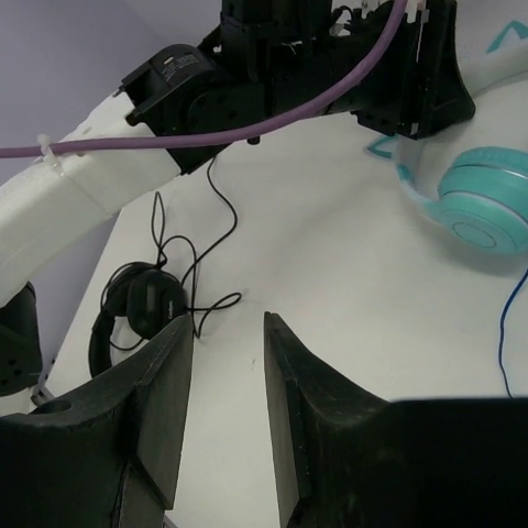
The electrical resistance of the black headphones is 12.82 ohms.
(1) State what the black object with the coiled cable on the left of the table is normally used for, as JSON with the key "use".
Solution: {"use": "listening to audio"}
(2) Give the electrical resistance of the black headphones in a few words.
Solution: 12.82 ohms
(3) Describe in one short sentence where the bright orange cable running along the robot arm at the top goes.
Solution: The cable running along the arm is purple, not orange, and it goes from the left edge up to the top of the photo.
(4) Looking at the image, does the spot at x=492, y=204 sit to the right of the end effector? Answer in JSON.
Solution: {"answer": true}
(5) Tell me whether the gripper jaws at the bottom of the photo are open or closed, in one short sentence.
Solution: The gripper jaws are open, with a gap between them.
